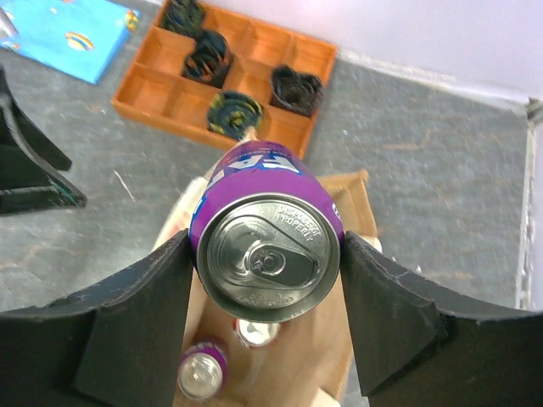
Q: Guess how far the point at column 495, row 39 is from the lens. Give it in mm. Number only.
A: 580
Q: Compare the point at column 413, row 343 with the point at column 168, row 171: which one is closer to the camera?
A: point at column 413, row 343
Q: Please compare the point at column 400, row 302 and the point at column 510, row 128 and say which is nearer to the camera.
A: point at column 400, row 302
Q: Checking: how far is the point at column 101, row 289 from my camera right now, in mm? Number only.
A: 84
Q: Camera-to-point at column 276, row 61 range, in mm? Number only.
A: 662
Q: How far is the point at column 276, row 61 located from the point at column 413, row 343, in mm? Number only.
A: 670
